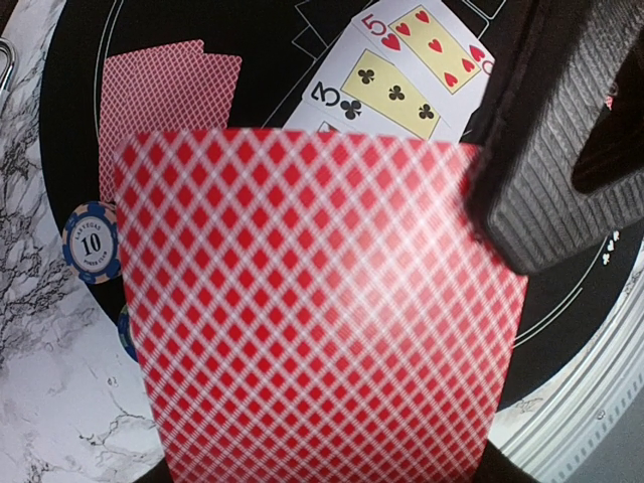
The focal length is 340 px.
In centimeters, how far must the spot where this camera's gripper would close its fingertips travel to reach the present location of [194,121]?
15.6

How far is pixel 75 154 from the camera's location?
0.154 meters

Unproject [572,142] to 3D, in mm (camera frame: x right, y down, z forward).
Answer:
(33, -14, 36)

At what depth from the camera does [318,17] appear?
0.164 m

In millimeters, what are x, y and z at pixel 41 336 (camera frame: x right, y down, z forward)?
(-187, 58, 162)

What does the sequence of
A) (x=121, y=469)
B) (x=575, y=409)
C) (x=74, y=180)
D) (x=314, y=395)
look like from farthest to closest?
(x=575, y=409) > (x=121, y=469) > (x=74, y=180) > (x=314, y=395)

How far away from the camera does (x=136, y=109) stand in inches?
6.16

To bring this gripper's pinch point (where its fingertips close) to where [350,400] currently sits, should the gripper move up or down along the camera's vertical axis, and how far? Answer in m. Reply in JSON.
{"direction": "up", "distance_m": 0.029}

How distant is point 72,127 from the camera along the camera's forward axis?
152mm

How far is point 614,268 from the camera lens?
205mm

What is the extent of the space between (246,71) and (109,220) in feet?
0.343

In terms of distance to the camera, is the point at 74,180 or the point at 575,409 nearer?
the point at 74,180

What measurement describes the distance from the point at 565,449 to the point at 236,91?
383 millimetres

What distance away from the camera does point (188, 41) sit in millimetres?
156

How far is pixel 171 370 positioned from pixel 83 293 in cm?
16.9

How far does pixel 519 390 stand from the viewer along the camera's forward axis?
202 mm

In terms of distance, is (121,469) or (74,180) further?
(121,469)

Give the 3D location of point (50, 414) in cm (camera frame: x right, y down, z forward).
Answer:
(-19.8, 11.8, 16.7)

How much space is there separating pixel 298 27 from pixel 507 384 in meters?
0.262

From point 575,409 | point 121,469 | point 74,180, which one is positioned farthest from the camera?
point 575,409

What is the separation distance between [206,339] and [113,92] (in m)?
0.182

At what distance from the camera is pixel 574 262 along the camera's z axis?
0.649 feet

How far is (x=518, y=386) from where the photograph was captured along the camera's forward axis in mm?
201

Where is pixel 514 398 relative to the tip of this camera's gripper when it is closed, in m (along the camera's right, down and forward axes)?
(0.133, 0.055, 0.109)

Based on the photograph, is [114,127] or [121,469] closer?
[114,127]

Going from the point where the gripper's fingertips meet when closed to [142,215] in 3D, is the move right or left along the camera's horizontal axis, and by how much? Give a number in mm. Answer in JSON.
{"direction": "left", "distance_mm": 26}

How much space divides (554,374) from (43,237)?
0.363 meters
